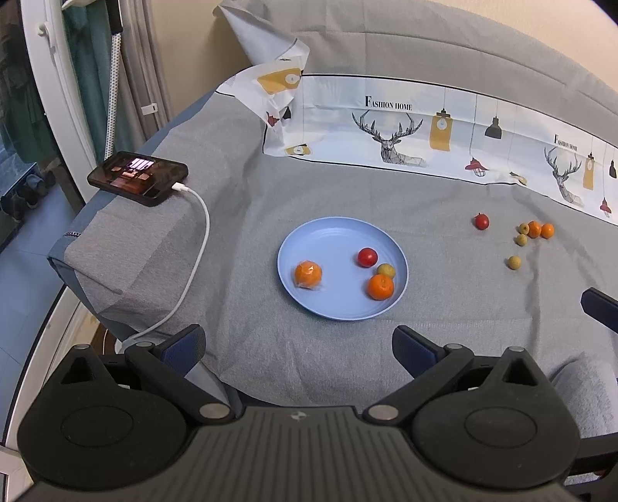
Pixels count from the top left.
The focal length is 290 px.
**Judging by the image, how wide do you think the blue plate at column 328, row 239 is? Tell me briefly.**
Probably around 0.196 m.

**The small yellow fruit at column 386, row 270 or the printed sheet at column 425, row 128: which one is nearer the camera? Tell me briefly.**
That would be the small yellow fruit.

**Which is the more distant of the phone at column 138, row 178 and the red fruit at column 367, row 257? Tell me briefly.**
The red fruit is the more distant one.

